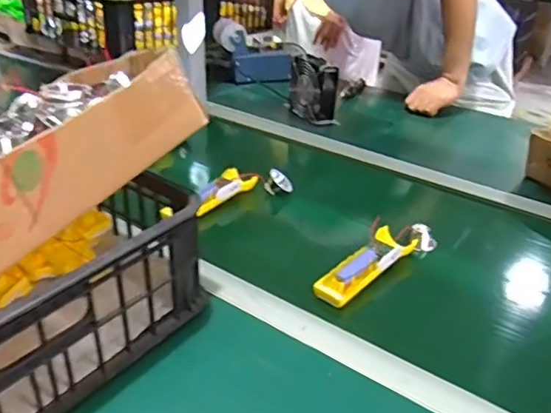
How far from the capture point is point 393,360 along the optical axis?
556 millimetres

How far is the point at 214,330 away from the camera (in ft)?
1.940

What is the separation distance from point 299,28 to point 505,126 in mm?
760

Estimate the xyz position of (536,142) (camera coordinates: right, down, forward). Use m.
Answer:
(0.419, -0.103, 0.886)

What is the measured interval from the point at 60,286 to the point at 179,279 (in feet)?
0.487

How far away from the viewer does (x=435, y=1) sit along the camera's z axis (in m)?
1.153

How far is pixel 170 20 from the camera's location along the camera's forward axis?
1244mm

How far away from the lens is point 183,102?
1.765 ft

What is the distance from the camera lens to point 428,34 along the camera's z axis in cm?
121.4

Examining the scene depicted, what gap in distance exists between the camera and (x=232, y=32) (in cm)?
126.8

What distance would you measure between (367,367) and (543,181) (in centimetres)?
50.6

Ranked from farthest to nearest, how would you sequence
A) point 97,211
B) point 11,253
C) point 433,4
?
point 433,4 → point 97,211 → point 11,253

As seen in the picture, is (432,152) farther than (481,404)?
Yes

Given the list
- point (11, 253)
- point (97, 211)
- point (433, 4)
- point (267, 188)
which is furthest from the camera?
point (433, 4)

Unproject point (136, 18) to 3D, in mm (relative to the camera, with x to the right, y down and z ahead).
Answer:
(-297, -401, 1178)

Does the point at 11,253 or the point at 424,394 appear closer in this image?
the point at 11,253

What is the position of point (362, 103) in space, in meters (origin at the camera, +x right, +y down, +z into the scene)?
(0.196, -0.232, 1.248)

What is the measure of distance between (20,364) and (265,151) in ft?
3.500

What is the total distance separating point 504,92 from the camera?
127.6 centimetres

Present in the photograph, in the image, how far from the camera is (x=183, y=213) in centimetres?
54.4

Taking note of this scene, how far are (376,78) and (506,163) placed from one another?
2.485 feet

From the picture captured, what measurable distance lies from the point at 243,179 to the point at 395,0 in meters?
0.603

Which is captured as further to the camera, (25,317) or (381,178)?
(381,178)
